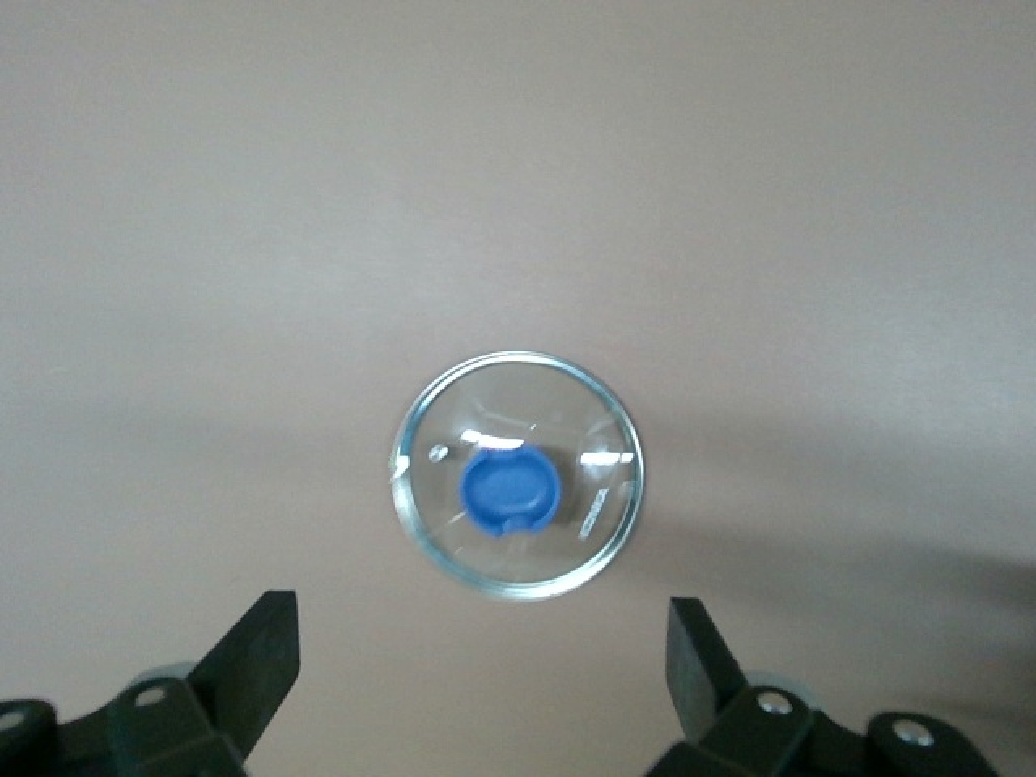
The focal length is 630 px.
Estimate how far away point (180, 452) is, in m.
0.462
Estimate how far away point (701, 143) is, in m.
0.412
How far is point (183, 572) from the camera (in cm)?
46.7
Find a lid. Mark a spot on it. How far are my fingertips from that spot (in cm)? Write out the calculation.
Where the fingertips would meet: at (483, 632), depth ≈ 16.4 cm
Lid: at (518, 475), depth ≈ 38.7 cm
Forward = object depth − fingertip depth = 38.7 − 16.4 = 22.3 cm
Right of the fingertips ≈ 0.8 cm
Down from the fingertips ≈ -1.3 cm
Total distance = √(forward² + right² + down²) = √(22.3² + 0.8² + (-1.3)²) = 22.4 cm
